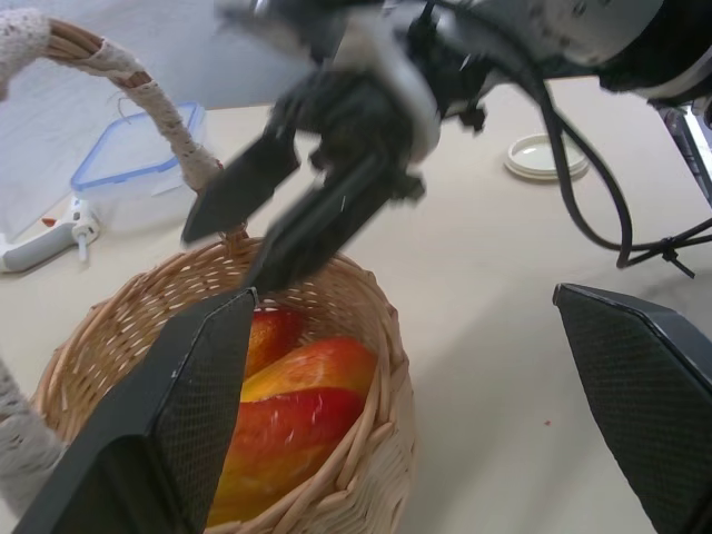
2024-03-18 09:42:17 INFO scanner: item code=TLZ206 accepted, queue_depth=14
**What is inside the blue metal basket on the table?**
The basket is actually tan wicker rather than blue metal, and it holds red and yellow fruit.

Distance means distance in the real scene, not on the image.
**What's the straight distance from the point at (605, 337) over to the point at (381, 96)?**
12.7 cm

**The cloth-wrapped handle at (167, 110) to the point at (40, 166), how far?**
53.7 cm

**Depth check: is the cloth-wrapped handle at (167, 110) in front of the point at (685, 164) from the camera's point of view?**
yes

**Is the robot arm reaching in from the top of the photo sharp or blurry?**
The gripper end of that arm looks blurry.

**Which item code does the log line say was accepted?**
The accepted item code is TLZ206.

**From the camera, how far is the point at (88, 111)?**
64.5 cm

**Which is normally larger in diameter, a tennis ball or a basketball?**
A basketball

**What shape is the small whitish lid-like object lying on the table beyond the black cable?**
It is round, like a shallow disc.

